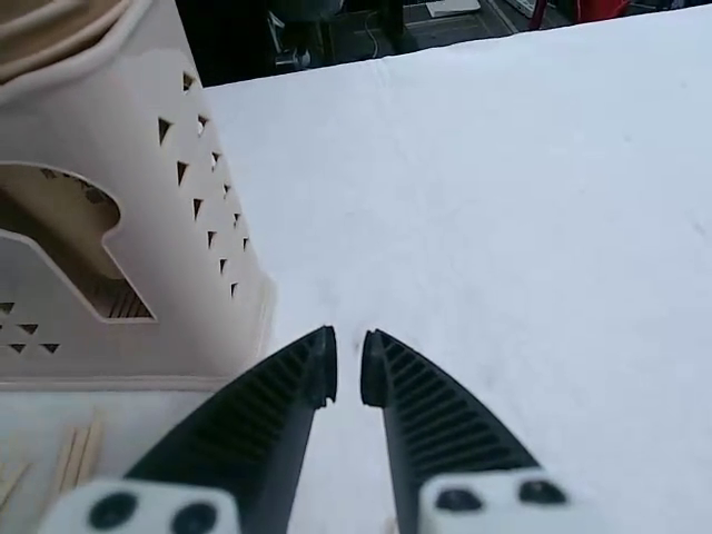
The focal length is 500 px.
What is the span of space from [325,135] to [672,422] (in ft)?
0.875

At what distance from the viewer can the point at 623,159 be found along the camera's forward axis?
1.045ft

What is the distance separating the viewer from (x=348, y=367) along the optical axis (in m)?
0.239

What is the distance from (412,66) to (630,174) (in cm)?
18.8

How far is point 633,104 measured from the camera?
1.162ft

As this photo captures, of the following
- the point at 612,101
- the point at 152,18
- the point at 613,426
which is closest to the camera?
the point at 152,18

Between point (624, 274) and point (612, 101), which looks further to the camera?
point (612, 101)

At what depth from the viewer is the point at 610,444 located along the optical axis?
21.1cm

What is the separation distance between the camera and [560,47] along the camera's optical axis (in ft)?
1.329

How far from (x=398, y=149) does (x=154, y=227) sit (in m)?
0.216

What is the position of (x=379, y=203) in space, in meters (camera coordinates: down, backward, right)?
(-0.040, -0.310, 0.009)

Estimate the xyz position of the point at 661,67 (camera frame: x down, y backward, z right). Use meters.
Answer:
(-0.152, -0.380, 0.224)

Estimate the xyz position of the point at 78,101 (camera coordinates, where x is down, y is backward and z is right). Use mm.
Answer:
(-39, -119, -68)

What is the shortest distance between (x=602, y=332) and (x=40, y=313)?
24.3 cm

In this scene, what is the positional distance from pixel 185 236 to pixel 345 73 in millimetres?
282

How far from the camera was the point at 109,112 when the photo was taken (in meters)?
0.126

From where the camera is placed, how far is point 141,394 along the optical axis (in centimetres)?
23.6

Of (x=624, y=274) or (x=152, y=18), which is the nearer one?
(x=152, y=18)

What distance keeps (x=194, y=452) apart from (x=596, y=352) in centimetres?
20.4

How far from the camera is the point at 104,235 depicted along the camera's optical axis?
155 millimetres

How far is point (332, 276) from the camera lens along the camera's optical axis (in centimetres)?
27.6

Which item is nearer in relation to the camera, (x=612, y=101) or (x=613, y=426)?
(x=613, y=426)

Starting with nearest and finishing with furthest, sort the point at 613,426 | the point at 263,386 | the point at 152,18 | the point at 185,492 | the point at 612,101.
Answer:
the point at 185,492 < the point at 263,386 < the point at 152,18 < the point at 613,426 < the point at 612,101
